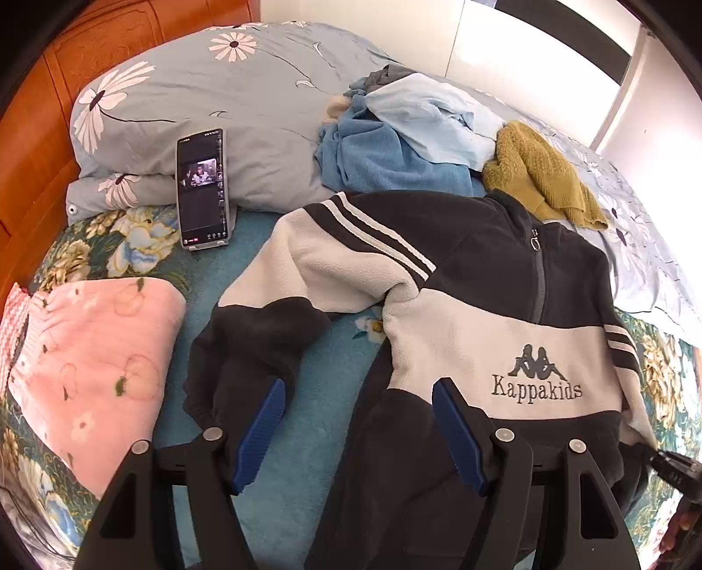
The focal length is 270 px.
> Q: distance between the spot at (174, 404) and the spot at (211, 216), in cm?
23.0 centimeters
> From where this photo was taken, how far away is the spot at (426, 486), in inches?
7.5 inches
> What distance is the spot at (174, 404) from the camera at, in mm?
220 millimeters
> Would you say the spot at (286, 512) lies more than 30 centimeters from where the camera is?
no
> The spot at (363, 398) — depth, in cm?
24.0 centimeters
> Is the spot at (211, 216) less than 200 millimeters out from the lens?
no
